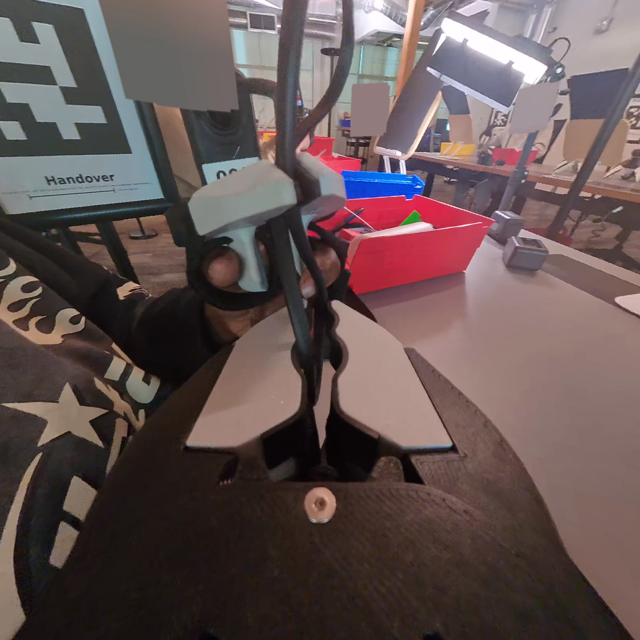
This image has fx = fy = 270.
[request] checking depth order, the spot at (62,588) or the spot at (367,375) nearer the camera?
[reply] the spot at (62,588)
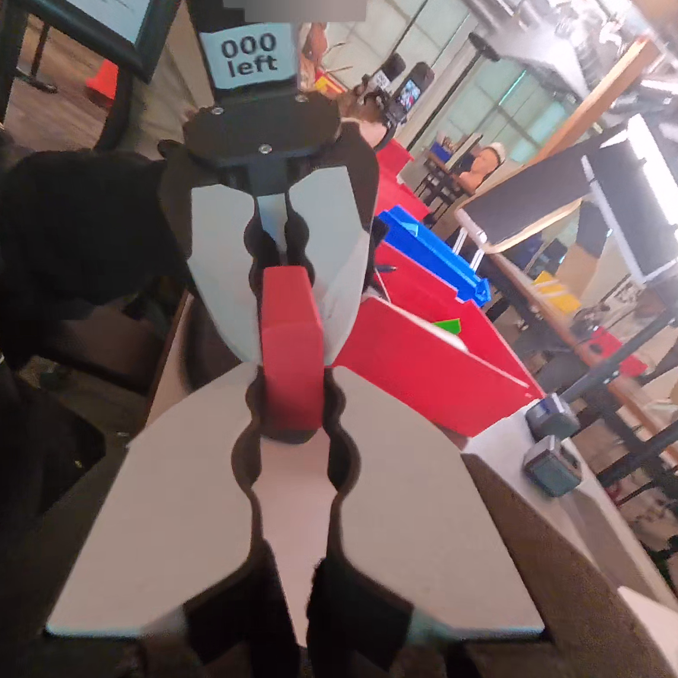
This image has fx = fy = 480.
[request] checking depth order, the red bin at (425,362) or the spot at (53,307) nearer the camera?
[reply] the spot at (53,307)
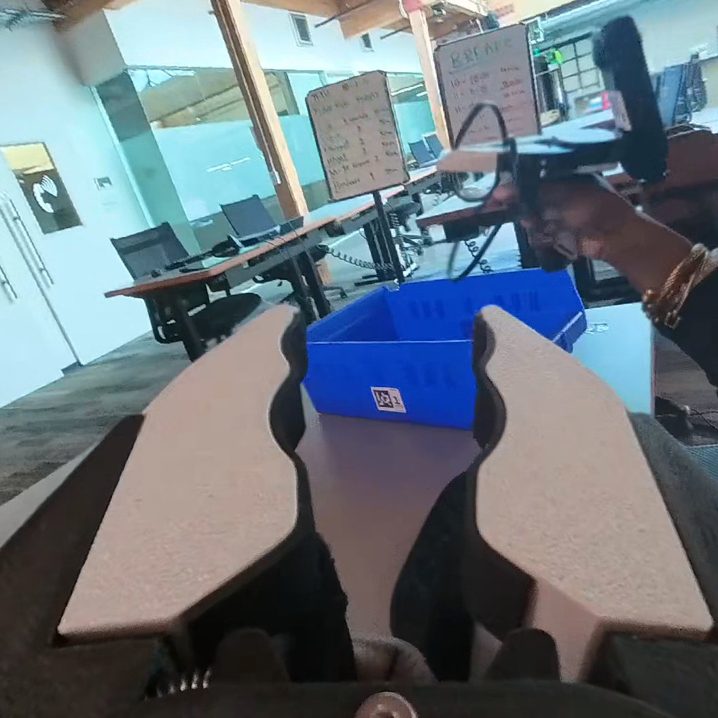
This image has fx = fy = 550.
[request] checking depth order, the spot at (35,344) or the spot at (151,286) nearer the camera?
[reply] the spot at (151,286)
